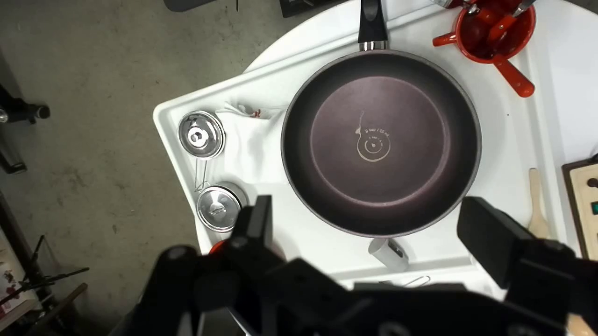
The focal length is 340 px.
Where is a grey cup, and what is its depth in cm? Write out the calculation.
Pixel: (388, 254)
Endpoints: (382, 263), (398, 244)
Size in the image = √((398 - 382)² + (263 - 244)²) = 25 px
Real size ≈ 4.8 cm
Depth = focal length × real size / size in the image = 340 × 4.8 / 25 = 65.3 cm
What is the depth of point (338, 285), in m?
0.090
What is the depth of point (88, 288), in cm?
217.7
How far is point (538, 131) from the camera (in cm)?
53.2
